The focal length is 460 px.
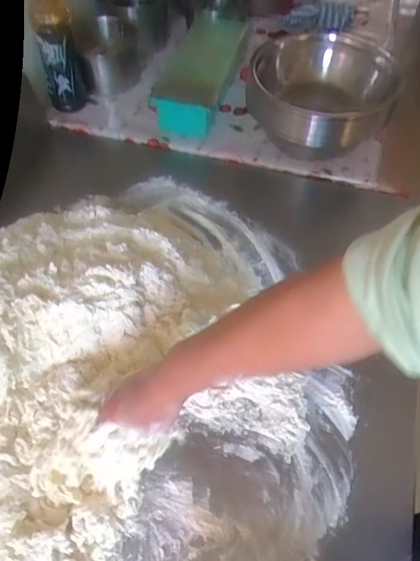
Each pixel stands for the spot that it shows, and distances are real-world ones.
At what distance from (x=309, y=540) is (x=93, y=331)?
336 millimetres

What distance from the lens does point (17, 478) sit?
469 mm

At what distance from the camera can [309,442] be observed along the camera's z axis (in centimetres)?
53.7

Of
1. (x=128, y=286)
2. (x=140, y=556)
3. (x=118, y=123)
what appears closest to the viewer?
(x=140, y=556)

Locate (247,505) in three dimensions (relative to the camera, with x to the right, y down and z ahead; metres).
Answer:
(0.041, 0.250, 0.495)

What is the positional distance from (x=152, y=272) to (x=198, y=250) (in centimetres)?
11.5

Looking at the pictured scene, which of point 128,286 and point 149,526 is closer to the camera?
point 149,526

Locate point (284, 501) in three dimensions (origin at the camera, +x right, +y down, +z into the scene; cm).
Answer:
(8.3, 24.7, 49.8)

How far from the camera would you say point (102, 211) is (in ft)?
2.234

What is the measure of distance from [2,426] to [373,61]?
2.618ft

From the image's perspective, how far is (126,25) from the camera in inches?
36.19

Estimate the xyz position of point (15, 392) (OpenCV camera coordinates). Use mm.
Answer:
(-230, 132, 526)

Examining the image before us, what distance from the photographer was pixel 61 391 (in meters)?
0.514

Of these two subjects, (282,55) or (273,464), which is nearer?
(273,464)

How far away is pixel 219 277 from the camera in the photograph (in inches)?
25.89

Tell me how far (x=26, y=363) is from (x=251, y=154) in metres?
0.520

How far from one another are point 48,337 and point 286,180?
1.635 ft

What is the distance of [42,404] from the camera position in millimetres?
514

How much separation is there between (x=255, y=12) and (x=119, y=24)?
336 mm

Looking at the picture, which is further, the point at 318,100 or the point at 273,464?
the point at 318,100

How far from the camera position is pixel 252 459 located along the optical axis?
52.6cm

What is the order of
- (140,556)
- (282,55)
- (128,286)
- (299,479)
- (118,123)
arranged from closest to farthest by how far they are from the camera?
(140,556)
(299,479)
(128,286)
(282,55)
(118,123)

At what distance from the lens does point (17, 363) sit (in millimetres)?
527
